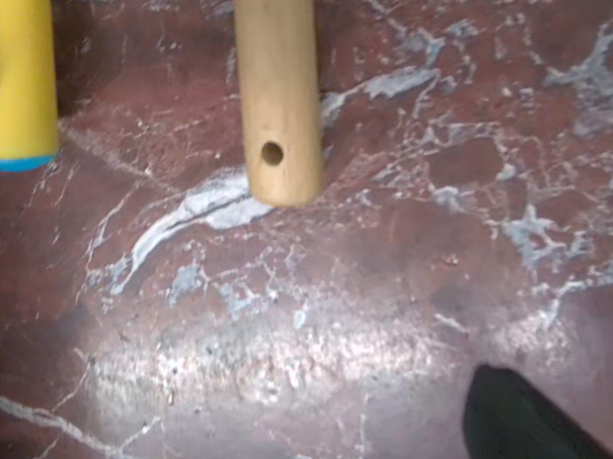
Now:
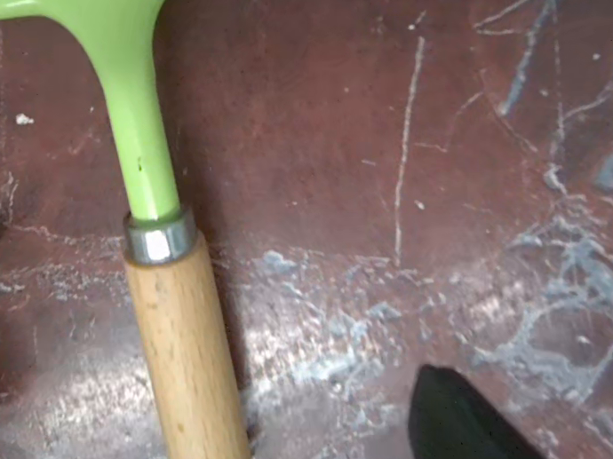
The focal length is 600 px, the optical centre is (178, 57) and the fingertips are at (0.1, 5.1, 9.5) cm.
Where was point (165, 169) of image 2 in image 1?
out of view
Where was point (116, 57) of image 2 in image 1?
out of view
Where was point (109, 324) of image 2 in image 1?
[196, 37]
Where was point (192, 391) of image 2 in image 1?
[281, 46]
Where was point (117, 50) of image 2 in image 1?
out of view
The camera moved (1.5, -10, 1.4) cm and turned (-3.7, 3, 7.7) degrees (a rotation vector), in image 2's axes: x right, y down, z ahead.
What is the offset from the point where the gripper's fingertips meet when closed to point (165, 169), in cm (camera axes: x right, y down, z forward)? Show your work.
Same point in image 1: out of view, so can't triangulate
Estimated depth ≈ 15.6 cm
Right of the camera ≈ -0.3 cm
Down from the camera ≈ 2.7 cm
Offset = (right, down, depth) - fingertips = (-0.3, 2.7, 15.6) - (0.1, 5.1, 9.5) = (-0.4, -2.4, 6.1) cm
Would closing now pinch that exact spot? no
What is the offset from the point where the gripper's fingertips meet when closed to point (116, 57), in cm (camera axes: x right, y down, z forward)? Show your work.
Same point in image 1: out of view, so can't triangulate
Estimated depth ≈ 15.0 cm
Right of the camera = (x - centre x) * depth / focal length = (116 - 178) * 15.0 / 600 = -1.6 cm
Down from the camera = (y - centre y) * depth / focal length = (57 - 57) * 15.0 / 600 = 0.0 cm
Offset = (right, down, depth) - fingertips = (-1.6, 0.0, 15.0) - (0.1, 5.1, 9.5) = (-1.7, -5.1, 5.5) cm
Would closing now pinch that exact spot? no
